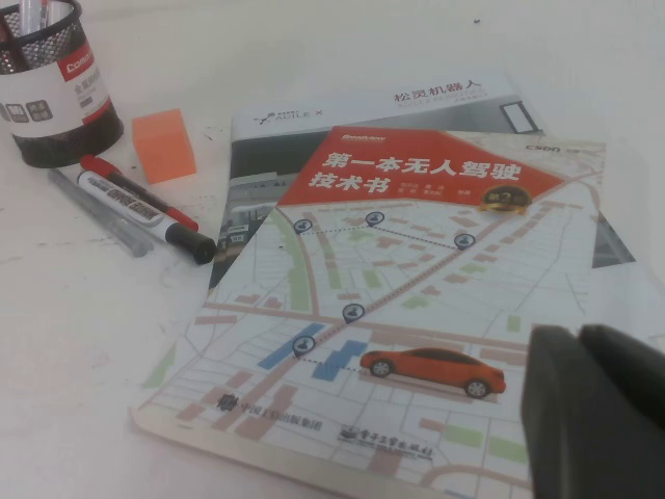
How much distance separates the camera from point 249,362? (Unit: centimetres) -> About 28.6 cm.
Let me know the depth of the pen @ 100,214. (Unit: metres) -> Its depth is about 0.433 m.
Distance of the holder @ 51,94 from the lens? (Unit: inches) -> The depth is 18.1 in.
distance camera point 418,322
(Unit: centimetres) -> 29.3 cm or so.
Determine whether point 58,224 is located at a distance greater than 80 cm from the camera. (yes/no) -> No.
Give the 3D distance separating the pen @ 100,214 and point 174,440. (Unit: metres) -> Roughly 0.219 m.
